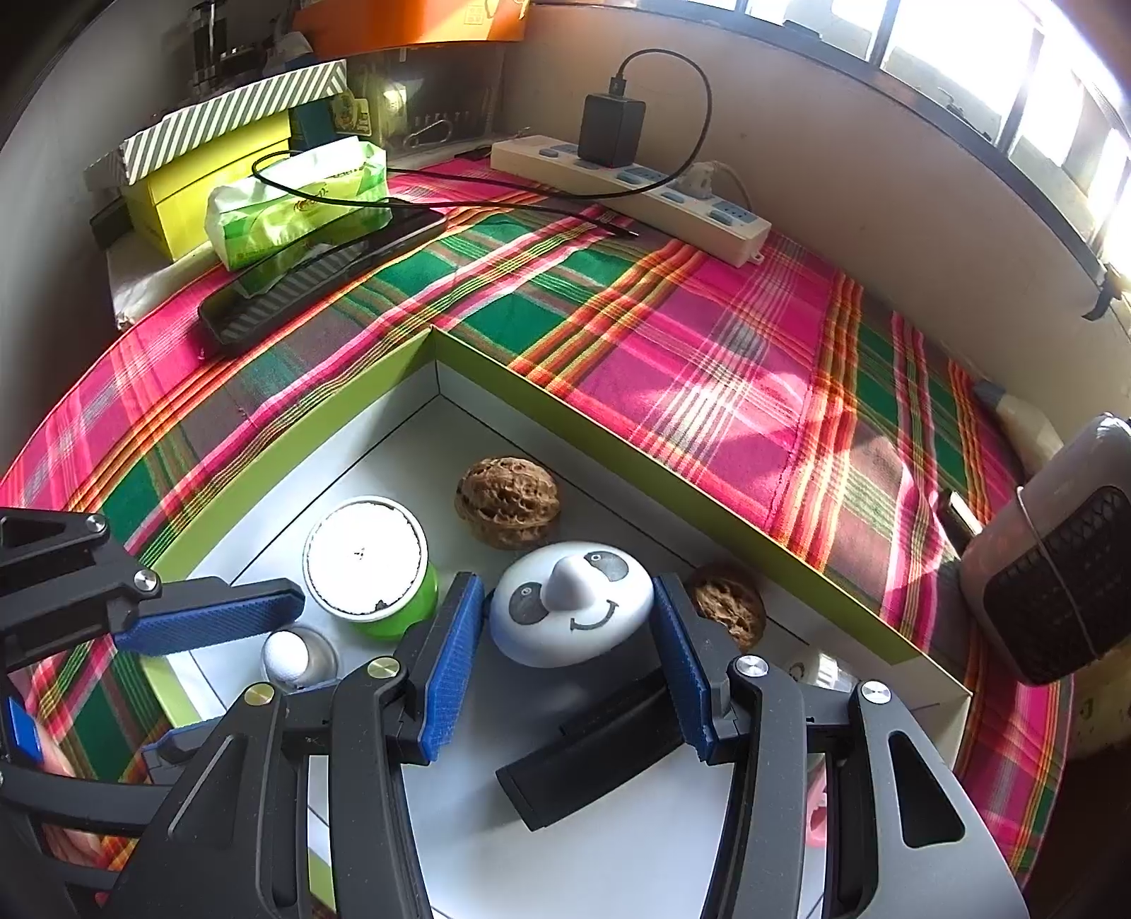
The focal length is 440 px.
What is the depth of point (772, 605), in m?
0.13
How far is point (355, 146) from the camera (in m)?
0.23
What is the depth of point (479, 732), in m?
0.11
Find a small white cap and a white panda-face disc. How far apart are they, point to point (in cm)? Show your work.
Small white cap: pixel (284, 649), depth ≈ 8.3 cm
White panda-face disc: pixel (567, 601), depth ≈ 10.1 cm
Offset in the image plane ≈ 6.9 cm
Depth offset = 10.1 - 8.3 = 1.8 cm
Straight-line distance = √(offset in the image plane² + depth offset²) = √(6.9² + 1.8²) = 7.1 cm
